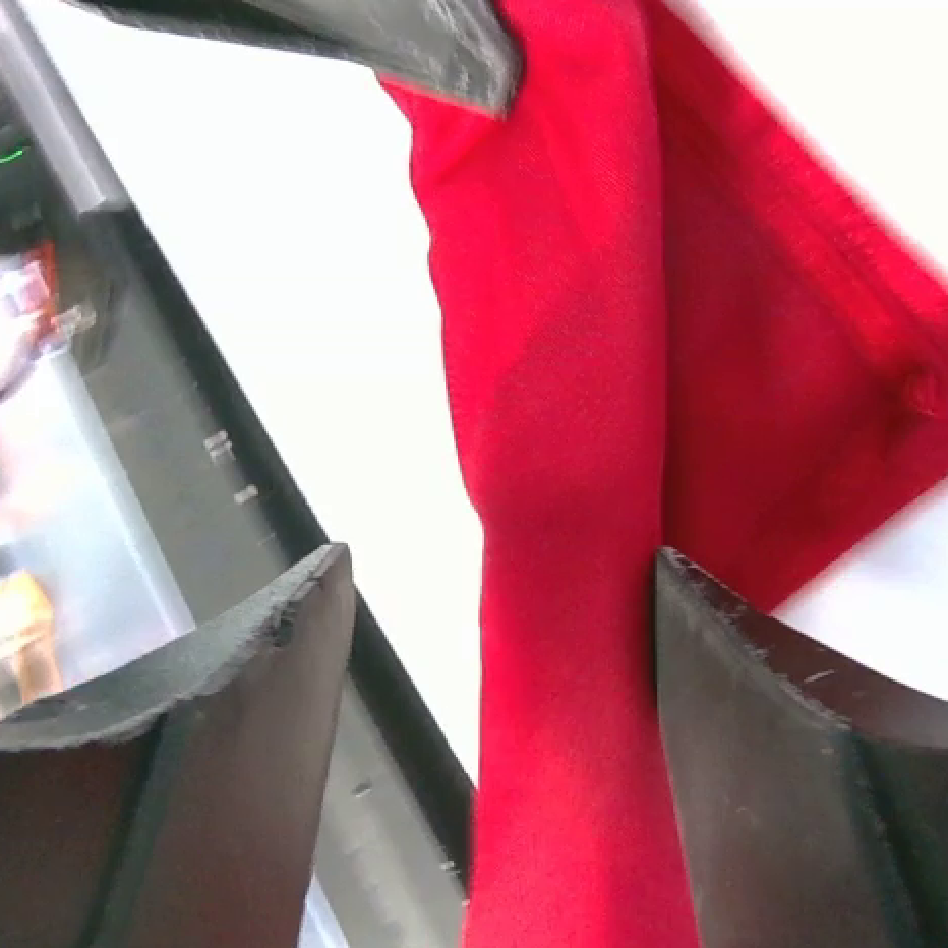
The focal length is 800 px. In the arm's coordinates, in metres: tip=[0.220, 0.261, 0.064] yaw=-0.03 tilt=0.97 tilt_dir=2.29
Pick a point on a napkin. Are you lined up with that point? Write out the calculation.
Napkin: pixel (556, 485)
Where the gripper would land, going straight down: (519, 551)
Offset right in the image ~ 0.006 m
Offset up in the image ~ 0.013 m
Image right, in the arm's axes = (cos(yaw), sin(yaw)) = (cos(-0.03), sin(-0.03)) = (1.000, -0.030)
Image up, in the arm's axes = (-sin(yaw), cos(yaw)) = (0.030, 1.000)
Move = offset right * image right + offset up * image up = 0.006 * (1.000, -0.030) + 0.013 * (0.030, 1.000) = (0.006, 0.013) m
New position = tip + move = (0.220, 0.261) + (0.006, 0.013) = (0.226, 0.274) m
Length of the move = sqrt(0.006**2 + 0.013**2) = 0.014 m
Lined up (within 0.02 m)? 0.014 < 0.02, so yes
